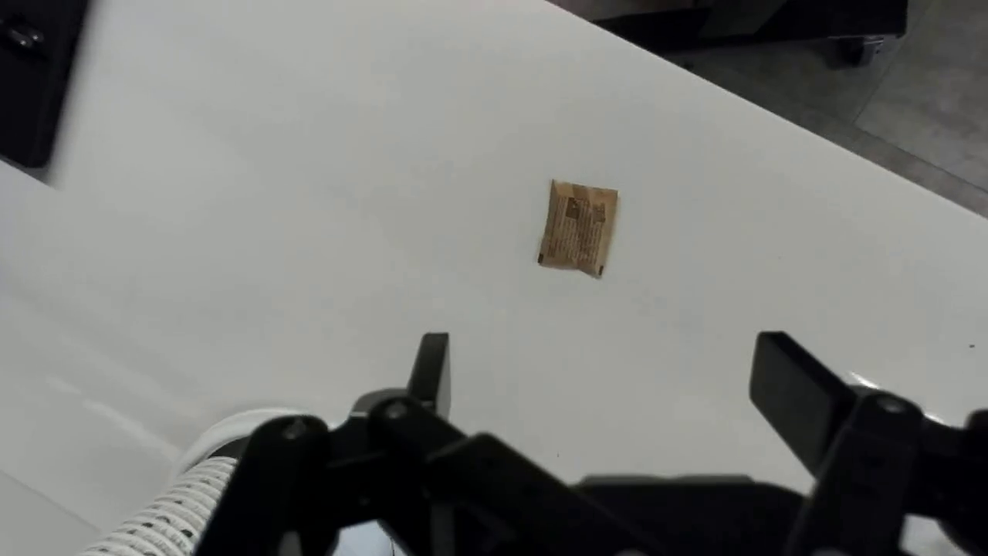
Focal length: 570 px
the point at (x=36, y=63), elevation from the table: 0.02 m.
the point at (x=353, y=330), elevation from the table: 0.00 m.
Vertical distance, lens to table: 0.42 m.
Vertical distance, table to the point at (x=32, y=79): 0.02 m.
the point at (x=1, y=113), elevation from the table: 0.02 m.
